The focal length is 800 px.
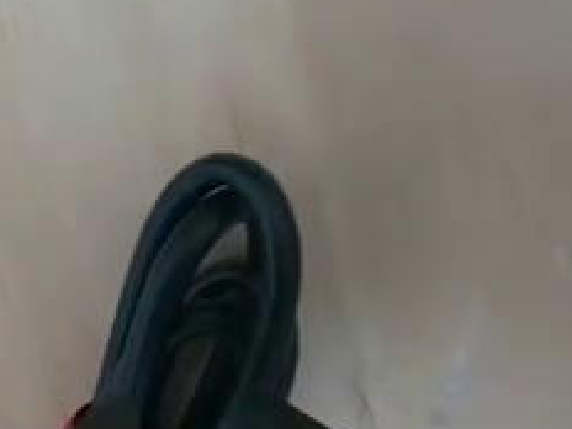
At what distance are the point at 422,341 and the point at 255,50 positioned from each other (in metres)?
0.06

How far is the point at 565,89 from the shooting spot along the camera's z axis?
14.0cm

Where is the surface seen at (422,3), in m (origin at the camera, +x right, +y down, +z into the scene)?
(0.020, -0.033, 0.136)

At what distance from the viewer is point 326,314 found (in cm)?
14.4

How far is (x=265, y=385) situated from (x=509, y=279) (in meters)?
0.05

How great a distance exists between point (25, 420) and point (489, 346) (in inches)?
3.37

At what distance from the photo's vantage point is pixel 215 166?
0.12 m

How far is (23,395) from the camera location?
144mm

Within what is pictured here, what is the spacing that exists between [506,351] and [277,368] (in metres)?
0.04

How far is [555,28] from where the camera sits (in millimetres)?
138

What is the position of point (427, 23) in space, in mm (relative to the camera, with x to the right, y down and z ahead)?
(21, -30, 137)

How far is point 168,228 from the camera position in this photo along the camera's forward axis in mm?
126

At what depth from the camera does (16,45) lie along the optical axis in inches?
5.27

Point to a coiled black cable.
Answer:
[196, 326]

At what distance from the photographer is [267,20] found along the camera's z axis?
13.6 centimetres
